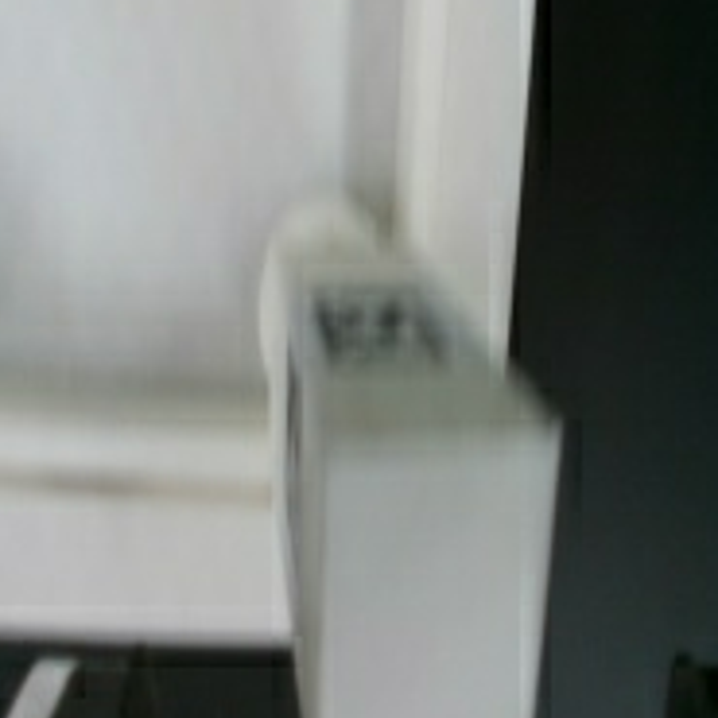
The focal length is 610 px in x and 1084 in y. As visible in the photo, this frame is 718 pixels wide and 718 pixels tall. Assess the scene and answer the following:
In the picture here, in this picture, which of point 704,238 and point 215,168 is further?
point 704,238

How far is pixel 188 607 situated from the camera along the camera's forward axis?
151 mm

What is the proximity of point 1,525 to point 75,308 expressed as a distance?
3.4 cm

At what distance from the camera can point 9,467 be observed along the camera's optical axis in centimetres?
14.5

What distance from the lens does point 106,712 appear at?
0.075m

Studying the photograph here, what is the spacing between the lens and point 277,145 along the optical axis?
0.161 metres

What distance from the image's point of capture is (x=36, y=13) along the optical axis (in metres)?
0.151

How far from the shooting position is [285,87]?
0.159 meters

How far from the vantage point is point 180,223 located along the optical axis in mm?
160

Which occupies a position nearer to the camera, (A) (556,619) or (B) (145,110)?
(B) (145,110)

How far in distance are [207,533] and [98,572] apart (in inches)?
1.04

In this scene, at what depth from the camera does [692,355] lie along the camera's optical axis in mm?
185

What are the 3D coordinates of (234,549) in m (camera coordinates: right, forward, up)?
(-0.030, 0.150, -0.026)

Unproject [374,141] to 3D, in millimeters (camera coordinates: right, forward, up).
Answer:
(4, 163, 32)

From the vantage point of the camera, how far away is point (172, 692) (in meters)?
0.179

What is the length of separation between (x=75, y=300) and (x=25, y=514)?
3.2 centimetres

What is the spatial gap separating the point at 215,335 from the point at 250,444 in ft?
0.081

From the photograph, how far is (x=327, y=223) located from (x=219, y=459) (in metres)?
0.043

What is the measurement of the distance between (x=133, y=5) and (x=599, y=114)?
125mm

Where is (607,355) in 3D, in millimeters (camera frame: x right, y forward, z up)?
(74, 182, 1)

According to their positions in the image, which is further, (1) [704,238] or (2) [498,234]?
(1) [704,238]
